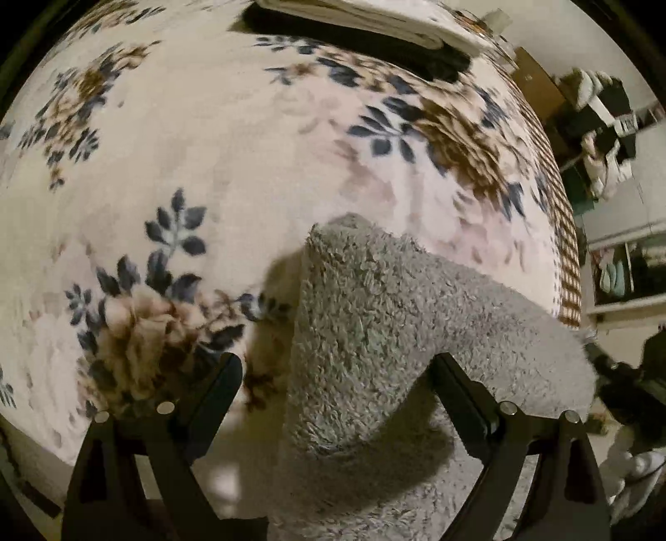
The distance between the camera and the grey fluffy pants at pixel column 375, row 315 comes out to 11 cm.
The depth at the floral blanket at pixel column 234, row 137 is 17 cm.
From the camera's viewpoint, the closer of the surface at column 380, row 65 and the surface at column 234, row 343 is the surface at column 234, row 343.
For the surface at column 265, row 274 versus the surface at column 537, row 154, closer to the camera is the surface at column 265, row 274.
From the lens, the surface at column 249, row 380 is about 19 cm away.
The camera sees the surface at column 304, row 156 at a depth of 19 cm.
